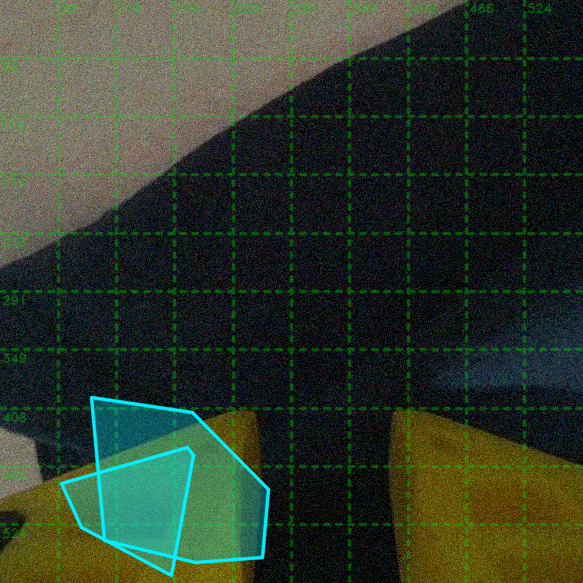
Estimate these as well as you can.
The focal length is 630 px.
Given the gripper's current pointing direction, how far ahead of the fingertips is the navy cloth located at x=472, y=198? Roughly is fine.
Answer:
2cm
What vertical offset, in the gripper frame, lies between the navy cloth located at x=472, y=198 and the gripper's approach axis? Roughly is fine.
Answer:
Up by 3cm
